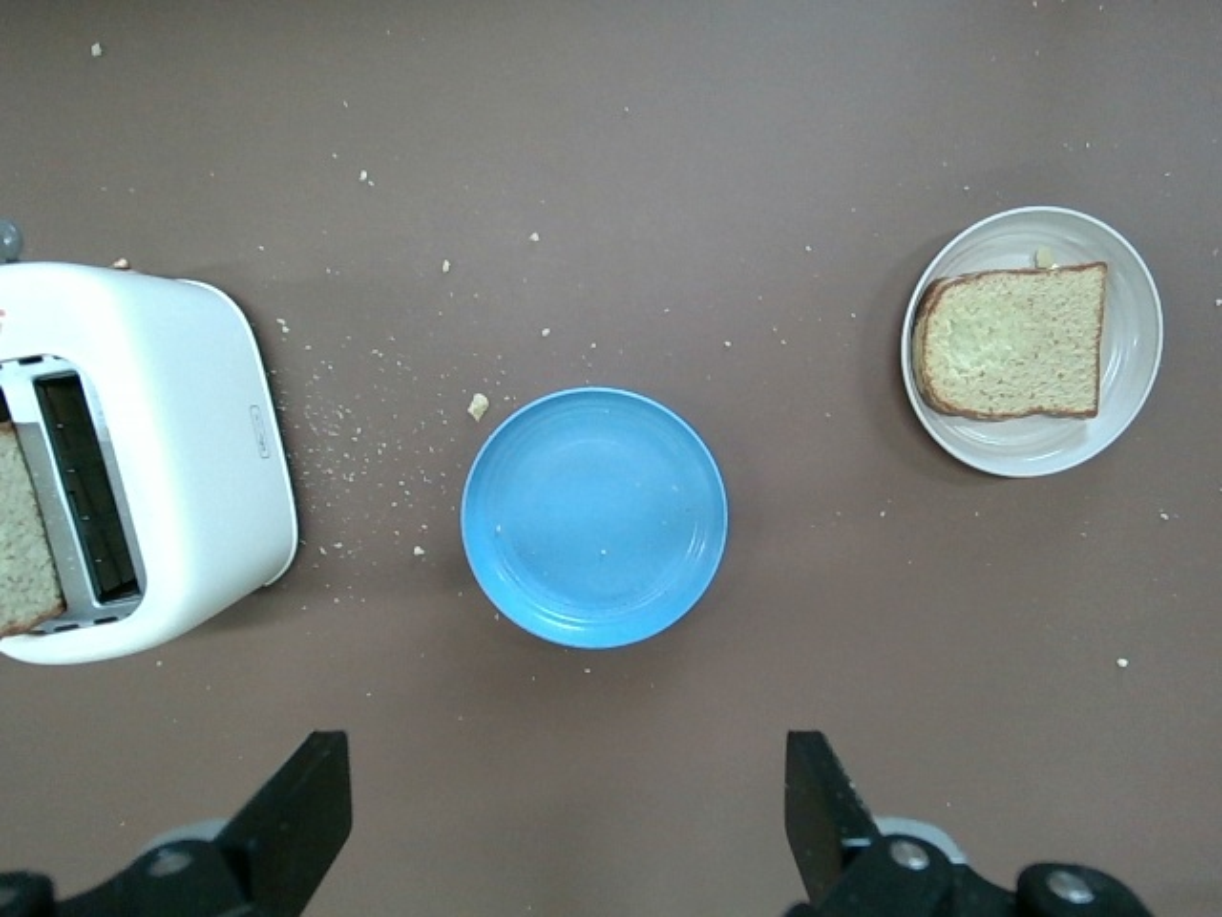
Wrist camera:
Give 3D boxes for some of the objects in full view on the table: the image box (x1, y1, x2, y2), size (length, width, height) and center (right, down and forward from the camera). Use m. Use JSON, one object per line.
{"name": "white plate", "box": [901, 206, 1163, 478], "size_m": [0.196, 0.191, 0.021], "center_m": [0.316, -0.086, 0.554]}
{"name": "blue plate", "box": [462, 388, 727, 648], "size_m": [0.193, 0.190, 0.017], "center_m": [-0.012, 0.046, 0.565]}

